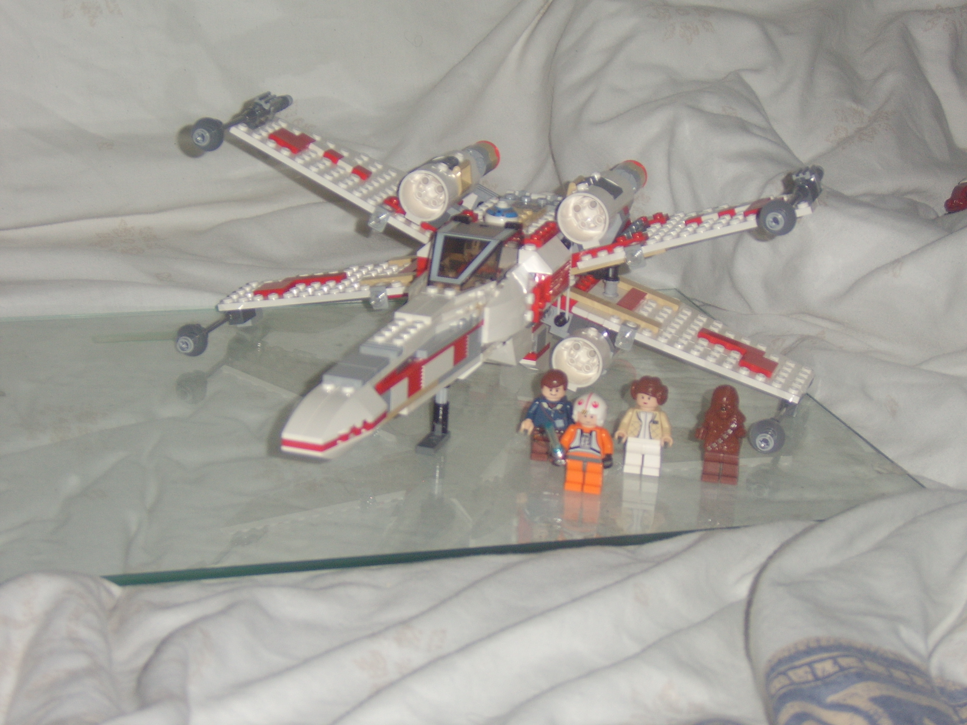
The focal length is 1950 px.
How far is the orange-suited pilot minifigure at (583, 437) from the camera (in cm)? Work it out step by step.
Edge pixels: (583, 394), (593, 494)
Actual size ≈ 4.2 cm
Size in pixels = sqrt((593 - 583)^2 + (494 - 394)^2) = 100 px
Distance = focal length * actual size / size in pixels = 1950 * 4.2 / 100 = 81.9 cm
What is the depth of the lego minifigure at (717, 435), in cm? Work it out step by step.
Edge pixels: (726, 385), (714, 482)
Actual size ≈ 4.2 cm
Size in pixels = sqrt((726 - 714)^2 + (482 - 385)^2) = 98 px
Distance = focal length * actual size / size in pixels = 1950 * 4.2 / 98 = 83.6 cm
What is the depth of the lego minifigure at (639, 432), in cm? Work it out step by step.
Edge pixels: (658, 378), (626, 473)
Actual size ≈ 4.3 cm
Size in pixels = sqrt((658 - 626)^2 + (473 - 378)^2) = 100 px
Distance = focal length * actual size / size in pixels = 1950 * 4.3 / 100 = 83.8 cm
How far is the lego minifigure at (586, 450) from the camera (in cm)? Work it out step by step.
Edge pixels: (588, 393), (587, 493)
Actual size ≈ 4.1 cm
Size in pixels = sqrt((588 - 587)^2 + (493 - 393)^2) = 100 px
Distance = focal length * actual size / size in pixels = 1950 * 4.1 / 100 = 79.9 cm
